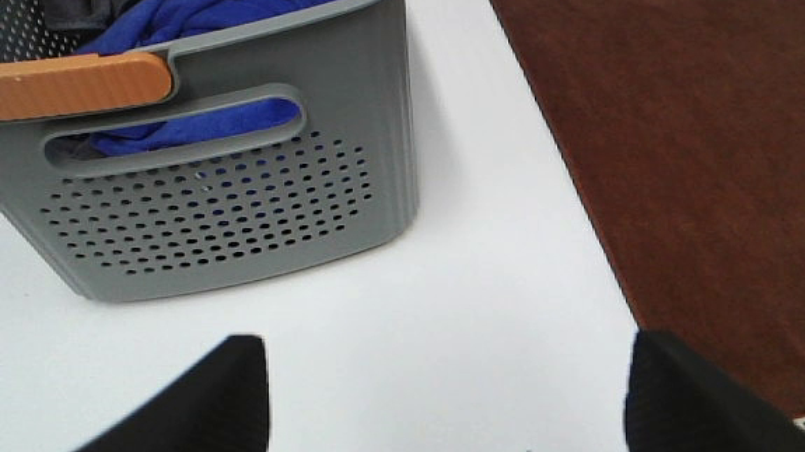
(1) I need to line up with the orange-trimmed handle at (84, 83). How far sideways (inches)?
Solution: Left: 5.8 inches.
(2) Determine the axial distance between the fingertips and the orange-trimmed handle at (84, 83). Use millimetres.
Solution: 190 millimetres.
